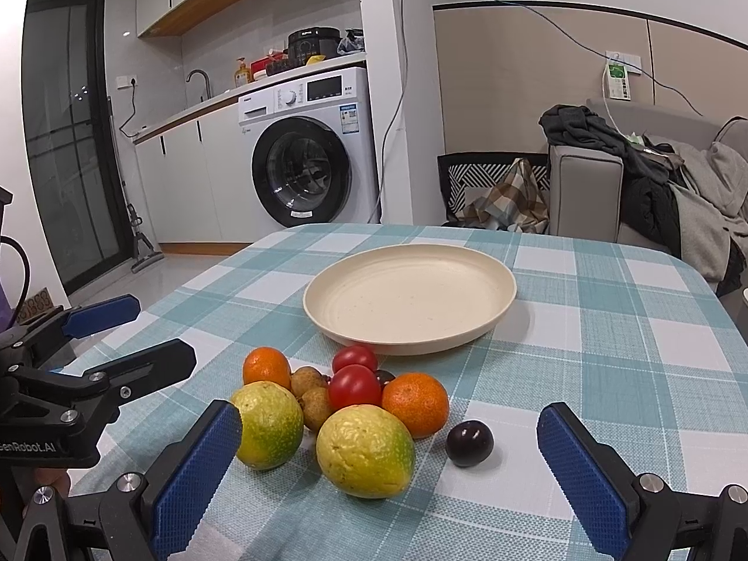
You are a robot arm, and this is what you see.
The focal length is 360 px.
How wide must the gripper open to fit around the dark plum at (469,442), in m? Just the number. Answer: 0.027
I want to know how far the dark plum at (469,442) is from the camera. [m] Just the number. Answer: 0.178
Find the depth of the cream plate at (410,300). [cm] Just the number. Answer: 35.0
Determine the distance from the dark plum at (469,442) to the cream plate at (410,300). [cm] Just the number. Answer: 19.0
